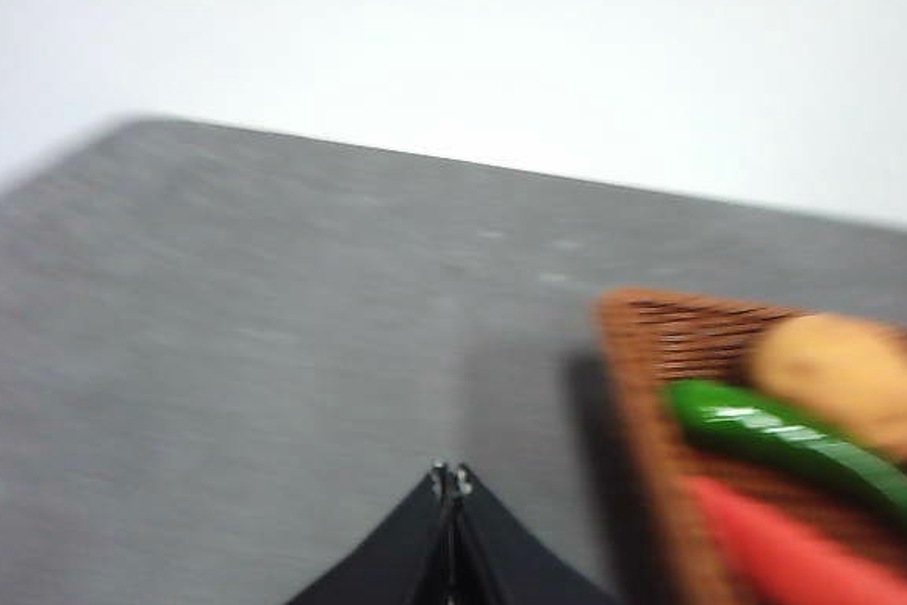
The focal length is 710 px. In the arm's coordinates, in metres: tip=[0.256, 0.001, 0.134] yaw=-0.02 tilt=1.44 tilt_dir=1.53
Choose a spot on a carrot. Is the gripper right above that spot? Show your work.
Carrot: at (815, 572)
Going straight down, the gripper lands: below the image
Error right in the image: about 0.152 m
Error up in the image: about 0.089 m
Image right, in the arm's axes = (cos(yaw), sin(yaw)) = (cos(-0.02), sin(-0.02)) = (1.000, -0.020)
Image up, in the arm's axes = (-sin(yaw), cos(yaw)) = (0.020, 1.000)
Move = error right * image right + error up * image up = 0.152 * (1.000, -0.020) + 0.089 * (0.020, 1.000) = (0.154, 0.086) m
New position = tip + move = (0.256, 0.001) + (0.154, 0.086) = (0.410, 0.087) m
Distance to move = sqrt(0.154^2 + 0.086^2) = 0.176 m
Lined up (within 0.02 m)? 0.176 >= 0.02, so no
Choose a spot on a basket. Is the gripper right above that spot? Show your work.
Basket: at (645, 440)
Going straight down, the gripper lands: below the image
Error right in the image: about 0.089 m
Error up in the image: about 0.124 m
Image right, in the arm's axes = (cos(yaw), sin(yaw)) = (cos(-0.02), sin(-0.02)) = (1.000, -0.020)
Image up, in the arm's axes = (-sin(yaw), cos(yaw)) = (0.020, 1.000)
Move = error right * image right + error up * image up = 0.089 * (1.000, -0.020) + 0.124 * (0.020, 1.000) = (0.091, 0.122) m
New position = tip + move = (0.256, 0.001) + (0.091, 0.122) = (0.347, 0.123) m
Distance to move = sqrt(0.091^2 + 0.122^2) = 0.152 m
Lined up (within 0.02 m)? 0.152 >= 0.02, so no
